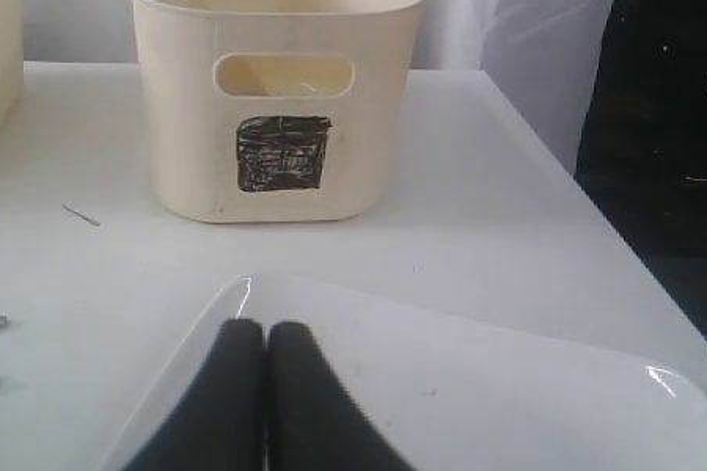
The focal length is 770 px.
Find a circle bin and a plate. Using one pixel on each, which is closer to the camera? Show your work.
Circle bin: at (274, 79), depth ≈ 62.9 cm
Plate: at (588, 452), depth ≈ 32.4 cm
Comparison: 32.4 < 62.9
Closer: plate
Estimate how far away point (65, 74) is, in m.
0.656
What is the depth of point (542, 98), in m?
0.734
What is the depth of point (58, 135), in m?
0.559
